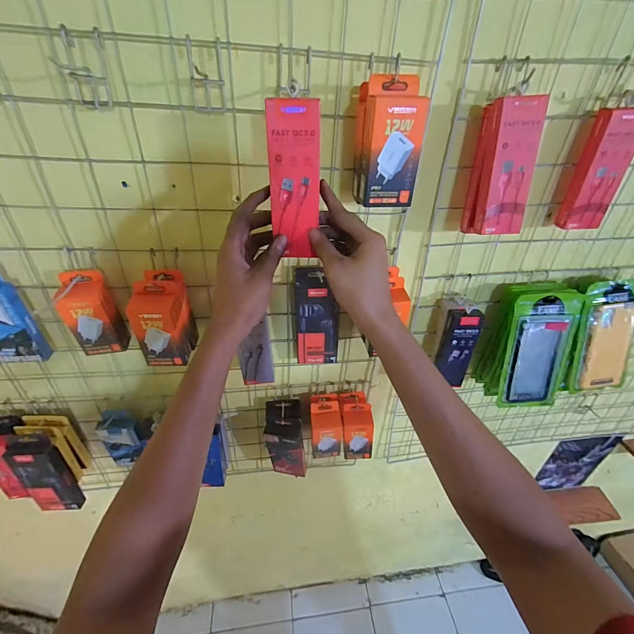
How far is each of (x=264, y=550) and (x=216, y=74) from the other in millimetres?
1261

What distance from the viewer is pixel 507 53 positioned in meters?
0.389

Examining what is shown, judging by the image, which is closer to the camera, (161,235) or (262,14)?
(262,14)

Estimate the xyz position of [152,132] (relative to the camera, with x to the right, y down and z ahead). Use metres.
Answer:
(-0.189, -0.213, 0.379)

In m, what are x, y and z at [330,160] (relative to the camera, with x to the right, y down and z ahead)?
(0.017, -0.204, 0.428)

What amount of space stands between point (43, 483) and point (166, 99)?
0.642 meters

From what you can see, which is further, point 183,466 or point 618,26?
point 618,26

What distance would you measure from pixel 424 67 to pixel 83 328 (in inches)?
21.72

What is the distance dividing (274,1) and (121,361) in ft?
1.800

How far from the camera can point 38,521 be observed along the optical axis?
116.0 cm

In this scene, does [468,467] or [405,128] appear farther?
[405,128]

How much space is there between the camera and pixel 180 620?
1168mm

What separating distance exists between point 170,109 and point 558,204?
0.544 m

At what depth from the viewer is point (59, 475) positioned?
57.0 cm

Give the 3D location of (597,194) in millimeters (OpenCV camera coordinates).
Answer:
(388, -170, 455)

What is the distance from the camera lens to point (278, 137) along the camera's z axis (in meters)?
0.315

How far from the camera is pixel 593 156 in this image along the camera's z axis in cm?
43.2

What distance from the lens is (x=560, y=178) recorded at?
1.568 ft

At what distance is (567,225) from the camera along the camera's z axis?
1.600 feet

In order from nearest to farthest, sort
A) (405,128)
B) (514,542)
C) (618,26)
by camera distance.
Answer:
(514,542) → (405,128) → (618,26)

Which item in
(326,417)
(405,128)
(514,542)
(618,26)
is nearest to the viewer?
(514,542)

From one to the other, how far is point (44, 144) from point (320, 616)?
1583 millimetres

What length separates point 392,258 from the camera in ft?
1.683
